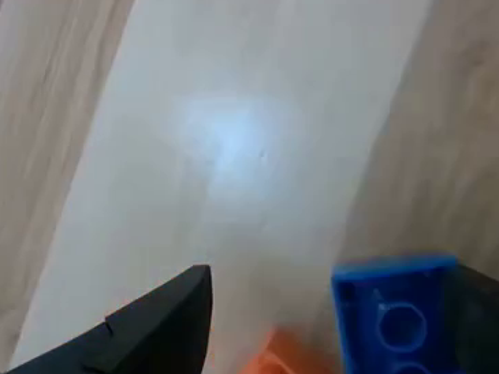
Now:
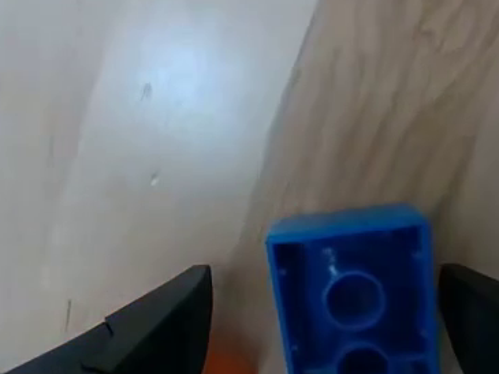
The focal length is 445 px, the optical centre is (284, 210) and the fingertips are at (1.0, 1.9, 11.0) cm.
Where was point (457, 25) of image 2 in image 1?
out of view
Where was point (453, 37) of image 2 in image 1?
out of view
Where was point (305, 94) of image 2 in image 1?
[384, 162]
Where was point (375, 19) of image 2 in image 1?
[441, 103]
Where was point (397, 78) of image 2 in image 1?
[459, 148]
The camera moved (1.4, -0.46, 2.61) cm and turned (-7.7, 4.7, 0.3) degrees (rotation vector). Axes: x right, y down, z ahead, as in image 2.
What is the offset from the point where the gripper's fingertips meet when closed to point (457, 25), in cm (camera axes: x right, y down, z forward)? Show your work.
Same point in image 1: out of view, so can't triangulate
Depth by eye: about 10.2 cm
Right of the camera = (x - centre x) * depth / focal length = (457 - 284) * 10.2 / 445 = 4.0 cm
Down from the camera = (y - centre y) * depth / focal length = (25 - 210) * 10.2 / 445 = -4.2 cm
From the fingertips = (right, down, depth) - fingertips = (4.0, -4.2, 10.2) - (1.0, 1.9, 11.0) = (3.0, -6.1, -0.8) cm
Would the fingertips close on that exact spot? no
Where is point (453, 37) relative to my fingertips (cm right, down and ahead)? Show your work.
Same point in image 1: out of view, so can't triangulate
Depth by eye: about 10.2 cm
Right of the camera = (x - centre x) * depth / focal length = (453 - 284) * 10.2 / 445 = 3.9 cm
Down from the camera = (y - centre y) * depth / focal length = (37 - 210) * 10.2 / 445 = -4.0 cm
From the fingertips = (right, down, depth) - fingertips = (3.9, -4.0, 10.2) - (1.0, 1.9, 11.0) = (2.9, -5.9, -0.8) cm
Would the fingertips close on that exact spot? no
